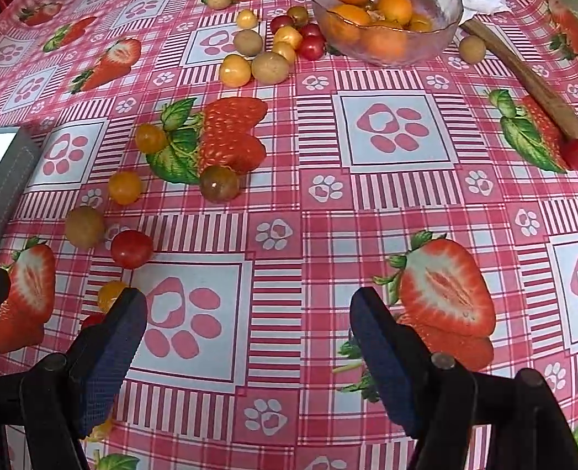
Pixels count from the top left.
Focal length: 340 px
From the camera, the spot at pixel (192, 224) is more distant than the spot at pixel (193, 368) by 4 centimetres.
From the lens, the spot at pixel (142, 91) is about 25 centimetres away.
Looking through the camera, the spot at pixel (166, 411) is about 14 centimetres away.
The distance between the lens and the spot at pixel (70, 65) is 29 centimetres.
